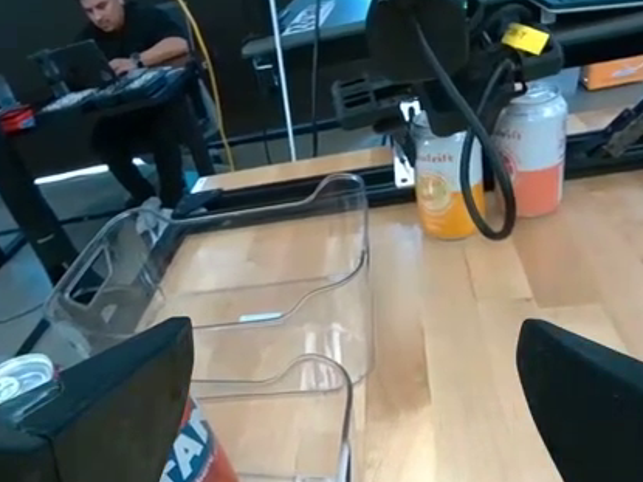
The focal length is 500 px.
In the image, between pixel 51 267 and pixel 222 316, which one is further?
pixel 51 267

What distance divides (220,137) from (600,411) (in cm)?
282.8

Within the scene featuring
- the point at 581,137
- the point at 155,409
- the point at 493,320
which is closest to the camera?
the point at 155,409

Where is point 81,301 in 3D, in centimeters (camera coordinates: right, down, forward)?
(-21.1, 5.3, 42.7)

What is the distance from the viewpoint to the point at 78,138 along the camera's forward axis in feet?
10.385

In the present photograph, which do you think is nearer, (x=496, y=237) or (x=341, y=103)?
(x=341, y=103)

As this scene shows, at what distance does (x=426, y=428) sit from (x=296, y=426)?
0.094 m

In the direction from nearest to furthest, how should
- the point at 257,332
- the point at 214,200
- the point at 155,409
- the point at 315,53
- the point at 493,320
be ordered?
the point at 155,409
the point at 493,320
the point at 257,332
the point at 214,200
the point at 315,53

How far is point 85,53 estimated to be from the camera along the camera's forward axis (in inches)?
79.65

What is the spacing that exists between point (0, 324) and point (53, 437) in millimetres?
2502

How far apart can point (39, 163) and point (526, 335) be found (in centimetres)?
374.0

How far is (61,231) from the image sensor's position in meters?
1.975

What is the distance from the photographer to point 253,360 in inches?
17.07

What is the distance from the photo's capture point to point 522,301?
429 mm

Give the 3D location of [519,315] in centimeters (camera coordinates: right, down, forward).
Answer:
(16.1, 6.1, 41.6)

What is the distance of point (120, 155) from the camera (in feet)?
7.846

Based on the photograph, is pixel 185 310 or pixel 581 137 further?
pixel 581 137

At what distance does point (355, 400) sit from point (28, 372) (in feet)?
0.734

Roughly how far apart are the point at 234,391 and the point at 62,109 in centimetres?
180.9

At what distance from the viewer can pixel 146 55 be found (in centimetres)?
234.7

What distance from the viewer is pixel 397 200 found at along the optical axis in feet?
1.990

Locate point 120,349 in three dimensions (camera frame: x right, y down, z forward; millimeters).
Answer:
(-36, 19, 86)

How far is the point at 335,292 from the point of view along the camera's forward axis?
49.2 cm
